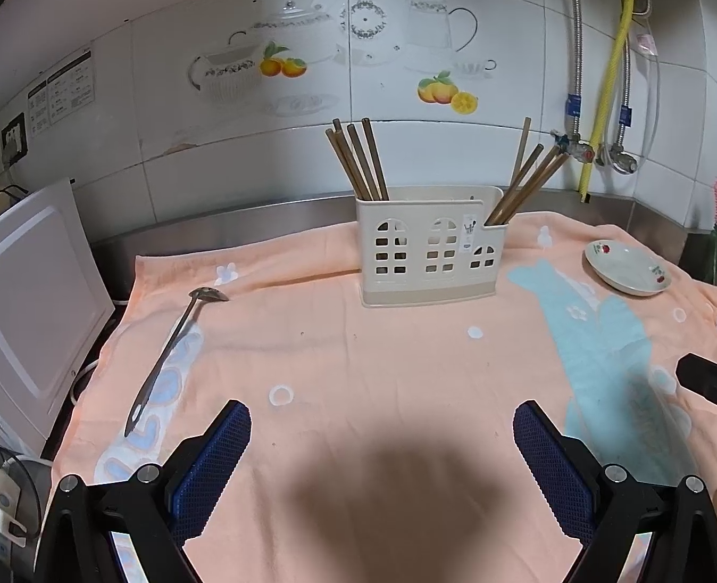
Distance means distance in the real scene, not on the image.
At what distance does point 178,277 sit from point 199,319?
118 millimetres

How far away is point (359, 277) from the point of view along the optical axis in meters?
0.49

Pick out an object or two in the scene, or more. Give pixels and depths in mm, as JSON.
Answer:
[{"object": "cream utensil holder", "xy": [430, 249], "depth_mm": 390}, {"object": "long metal ladle", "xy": [148, 384], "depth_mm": 311}]

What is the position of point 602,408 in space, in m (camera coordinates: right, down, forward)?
(0.255, 0.120, 0.257)

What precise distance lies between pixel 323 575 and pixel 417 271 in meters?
0.34

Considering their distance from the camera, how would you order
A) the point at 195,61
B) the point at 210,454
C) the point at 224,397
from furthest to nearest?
1. the point at 195,61
2. the point at 224,397
3. the point at 210,454

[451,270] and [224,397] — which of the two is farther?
[451,270]

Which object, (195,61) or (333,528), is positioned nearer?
(333,528)

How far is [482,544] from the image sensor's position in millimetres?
175

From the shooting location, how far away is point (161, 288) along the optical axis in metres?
0.47

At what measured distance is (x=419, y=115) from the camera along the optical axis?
0.44 meters

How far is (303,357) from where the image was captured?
35.5cm

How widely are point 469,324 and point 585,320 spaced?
18.0 centimetres

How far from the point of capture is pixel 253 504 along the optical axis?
0.21 m

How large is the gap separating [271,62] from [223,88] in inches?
3.07

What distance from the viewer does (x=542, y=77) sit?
411mm

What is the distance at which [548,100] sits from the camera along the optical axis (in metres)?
0.43

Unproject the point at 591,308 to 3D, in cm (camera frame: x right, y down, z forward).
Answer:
(34.9, 2.0, 40.4)
